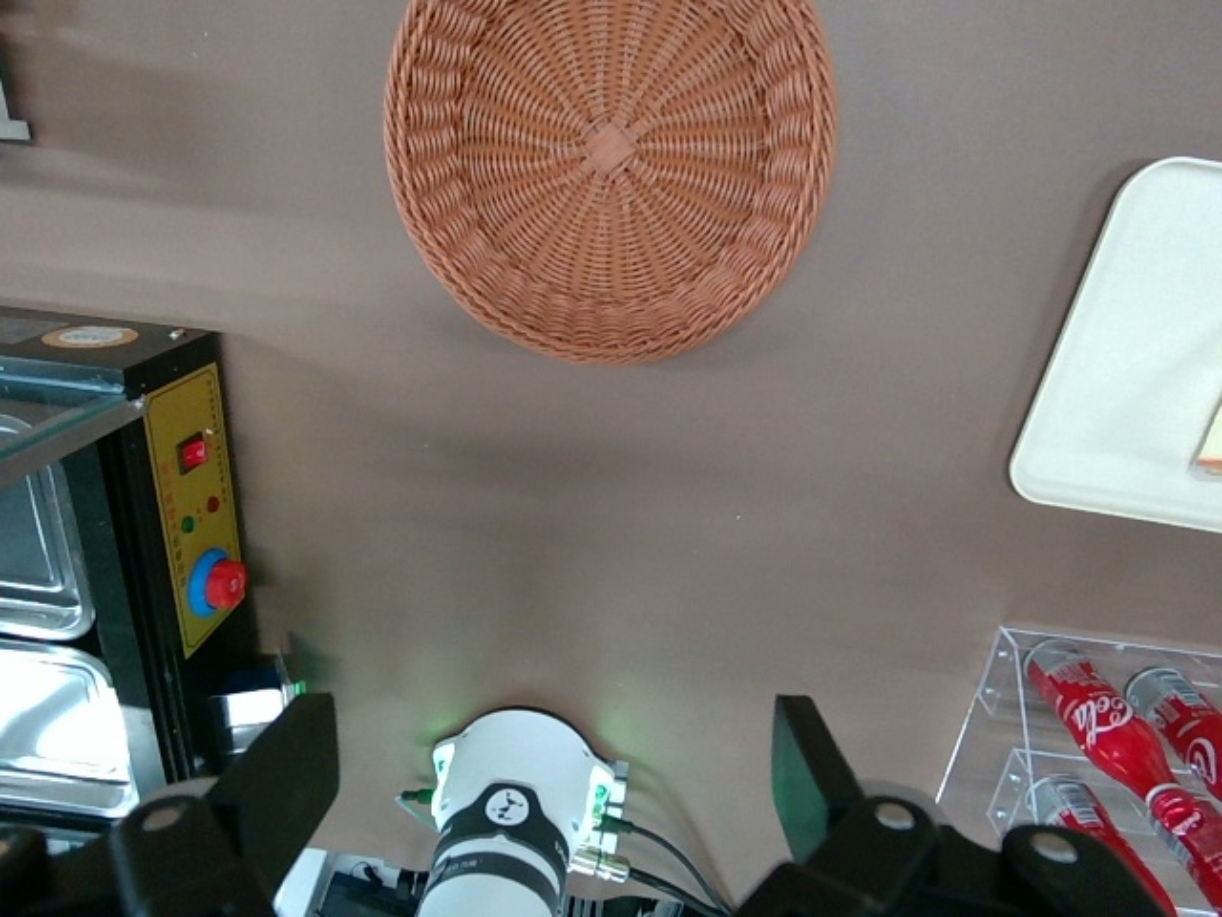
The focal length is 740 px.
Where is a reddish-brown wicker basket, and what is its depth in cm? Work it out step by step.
Pixel: (608, 163)
Endpoints: (392, 181), (827, 181)
Apparent size = 827 - 392 = 435 px
Actual size ≈ 28.9 cm
Distance from the camera = focal length × actual size / apparent size = 740 × 28.9 / 435 = 49.2 cm
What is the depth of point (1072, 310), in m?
0.55
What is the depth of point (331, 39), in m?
0.51
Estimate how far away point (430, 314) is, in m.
0.59
